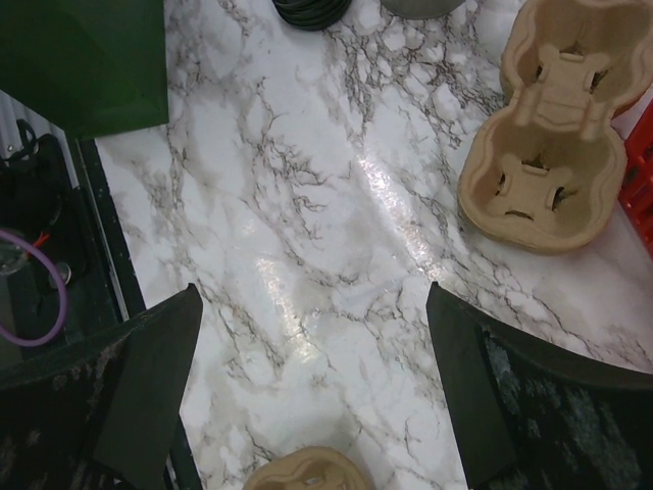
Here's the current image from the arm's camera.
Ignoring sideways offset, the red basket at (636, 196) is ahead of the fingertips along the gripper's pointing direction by 13 cm.
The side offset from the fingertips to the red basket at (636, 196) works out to 23 cm to the right.
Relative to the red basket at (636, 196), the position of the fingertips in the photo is lower.
